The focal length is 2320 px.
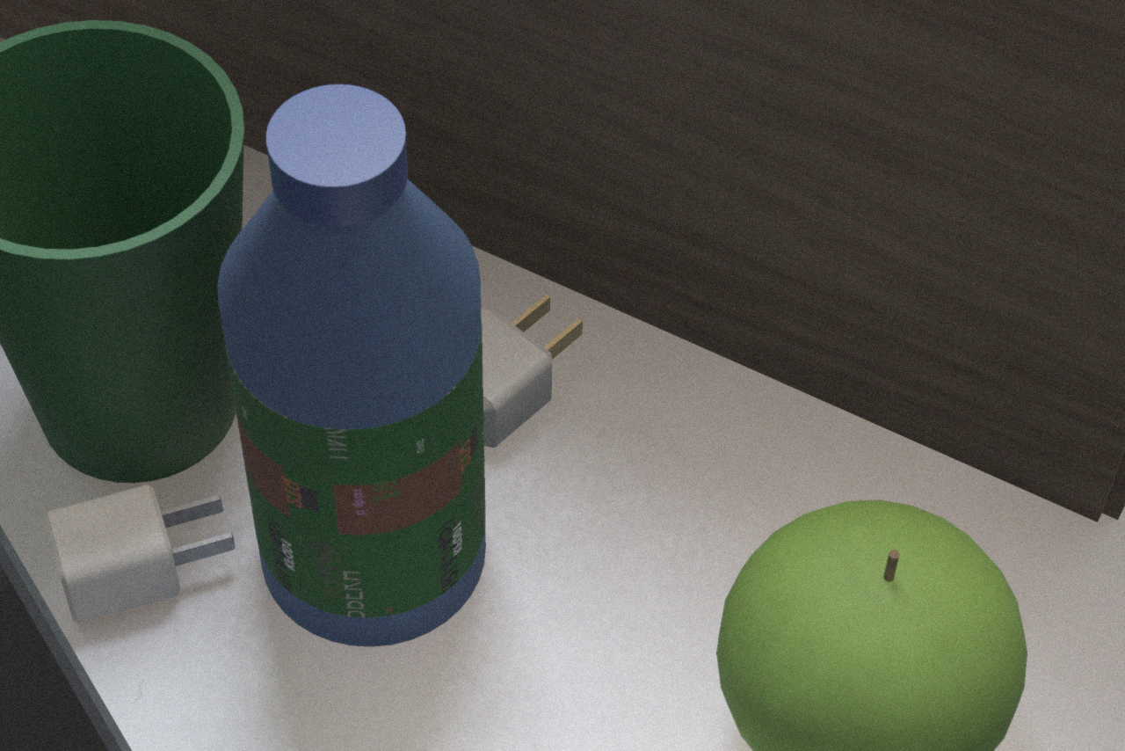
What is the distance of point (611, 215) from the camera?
651 mm

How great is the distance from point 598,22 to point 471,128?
0.072 meters

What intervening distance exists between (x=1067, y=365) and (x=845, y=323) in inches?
2.53

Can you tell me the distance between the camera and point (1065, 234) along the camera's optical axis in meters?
0.565

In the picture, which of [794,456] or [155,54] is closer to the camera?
[155,54]

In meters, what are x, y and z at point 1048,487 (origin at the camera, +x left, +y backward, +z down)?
(-0.134, -0.639, 0.031)

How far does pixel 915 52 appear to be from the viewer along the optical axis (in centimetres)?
54.7

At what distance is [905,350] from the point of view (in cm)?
62.8

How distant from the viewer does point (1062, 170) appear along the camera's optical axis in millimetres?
550

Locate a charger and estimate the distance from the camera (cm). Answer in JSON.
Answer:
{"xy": [125, 550], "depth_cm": 60.0}

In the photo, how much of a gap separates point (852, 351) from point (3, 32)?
0.298 meters

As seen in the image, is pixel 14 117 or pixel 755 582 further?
pixel 14 117

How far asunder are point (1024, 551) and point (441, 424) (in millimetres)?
181

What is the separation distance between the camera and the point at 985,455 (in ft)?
2.110

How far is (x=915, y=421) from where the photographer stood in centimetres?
64.8

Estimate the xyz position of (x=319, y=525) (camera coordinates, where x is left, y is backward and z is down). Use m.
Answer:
(0.060, -0.568, 0.037)

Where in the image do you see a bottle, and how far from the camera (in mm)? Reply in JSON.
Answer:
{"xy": [357, 378], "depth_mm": 520}

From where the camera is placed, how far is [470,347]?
1.775 feet

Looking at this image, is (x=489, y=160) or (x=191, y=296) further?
(x=489, y=160)
